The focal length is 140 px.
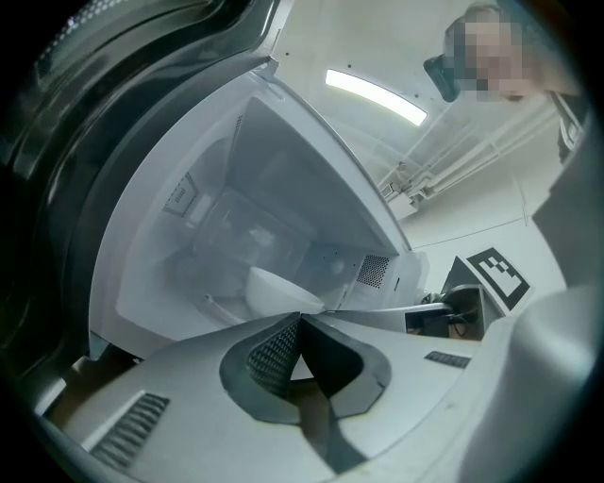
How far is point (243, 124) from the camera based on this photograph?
10.2cm

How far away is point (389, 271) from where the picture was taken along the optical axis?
0.683 feet

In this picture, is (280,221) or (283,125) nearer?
(283,125)

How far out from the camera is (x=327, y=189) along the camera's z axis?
0.152m

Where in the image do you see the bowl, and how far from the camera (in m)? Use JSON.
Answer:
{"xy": [278, 291], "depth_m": 0.138}

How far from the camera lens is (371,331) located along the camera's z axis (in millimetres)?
69

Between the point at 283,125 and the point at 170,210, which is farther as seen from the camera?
the point at 170,210

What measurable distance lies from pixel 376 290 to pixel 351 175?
0.588 ft

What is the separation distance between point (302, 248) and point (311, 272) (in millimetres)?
84

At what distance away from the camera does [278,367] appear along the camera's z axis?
0.072 meters

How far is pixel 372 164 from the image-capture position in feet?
8.264

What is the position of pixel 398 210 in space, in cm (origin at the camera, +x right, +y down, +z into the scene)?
(202.6, -65.5, 262.6)

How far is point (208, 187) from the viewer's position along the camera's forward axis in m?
0.216

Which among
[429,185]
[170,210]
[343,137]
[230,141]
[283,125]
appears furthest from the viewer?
[343,137]

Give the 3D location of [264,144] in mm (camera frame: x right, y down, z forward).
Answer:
(-38, -99, 126)

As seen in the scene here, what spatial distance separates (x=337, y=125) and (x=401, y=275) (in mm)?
2912

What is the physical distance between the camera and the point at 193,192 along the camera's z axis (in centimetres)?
19.2

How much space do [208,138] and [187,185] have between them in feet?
0.381
